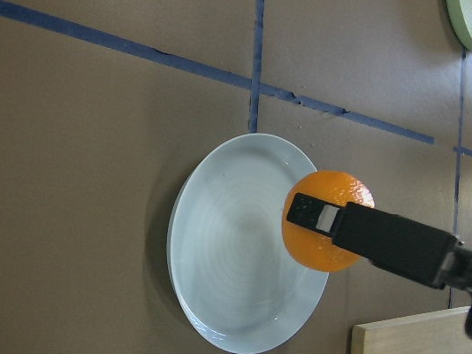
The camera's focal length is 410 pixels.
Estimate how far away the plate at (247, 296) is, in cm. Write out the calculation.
Physical span ≈ 18.6 cm
Edges: (232, 139), (257, 352)
Span in pixels = √((257 − 232)² + (352 − 139)²) = 214 px
Distance = focal length × physical span / span in pixels = 410 × 18.6 / 214 = 35.6 cm
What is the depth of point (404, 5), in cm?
50.7
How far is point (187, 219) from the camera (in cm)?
33.1
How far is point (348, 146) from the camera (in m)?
0.450
